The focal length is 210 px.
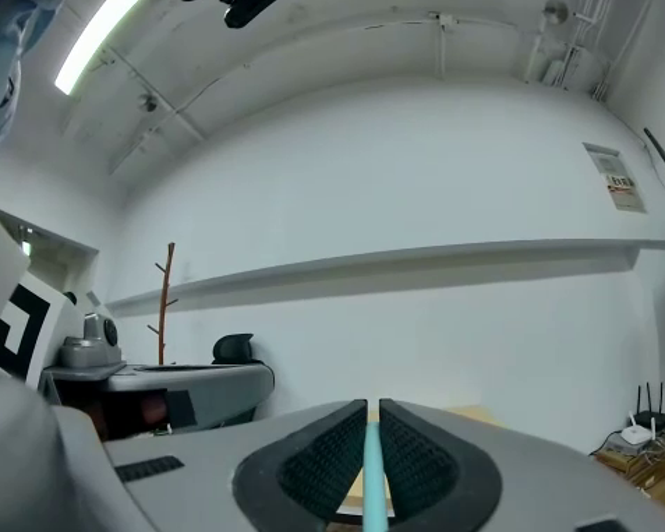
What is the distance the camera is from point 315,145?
136.3cm

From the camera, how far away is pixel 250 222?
1.311 meters

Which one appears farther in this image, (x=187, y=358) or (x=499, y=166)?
(x=187, y=358)

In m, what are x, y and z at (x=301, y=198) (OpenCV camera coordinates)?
(-0.182, -0.388, 1.227)

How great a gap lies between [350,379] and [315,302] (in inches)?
17.73

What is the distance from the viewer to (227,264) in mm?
1264

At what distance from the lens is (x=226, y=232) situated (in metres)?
1.365

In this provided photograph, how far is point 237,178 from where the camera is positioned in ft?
5.037

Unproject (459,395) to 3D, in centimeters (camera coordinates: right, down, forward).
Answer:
(57.7, 60.1, 74.4)

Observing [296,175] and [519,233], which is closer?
[519,233]

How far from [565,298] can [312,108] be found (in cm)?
217.2

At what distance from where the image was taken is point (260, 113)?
183.1cm

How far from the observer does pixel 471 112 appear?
1077mm

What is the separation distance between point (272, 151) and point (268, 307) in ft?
3.672

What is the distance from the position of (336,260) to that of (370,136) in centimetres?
84.3

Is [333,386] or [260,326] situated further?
[260,326]

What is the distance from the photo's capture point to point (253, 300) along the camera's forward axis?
51.52 inches

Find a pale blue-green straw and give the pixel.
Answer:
(374, 500)
